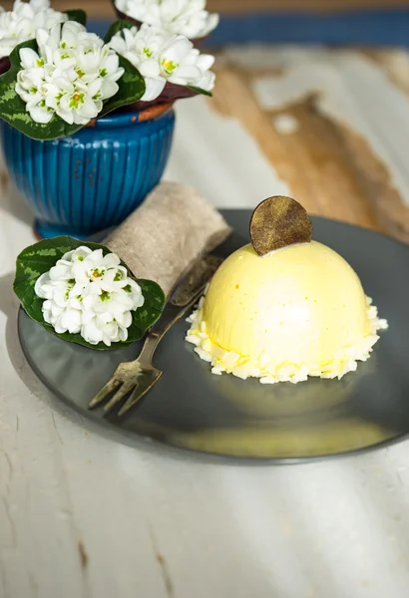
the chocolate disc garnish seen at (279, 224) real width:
1.0 inches.
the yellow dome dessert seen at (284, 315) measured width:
3.1 inches.
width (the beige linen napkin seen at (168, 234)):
1.9 inches.
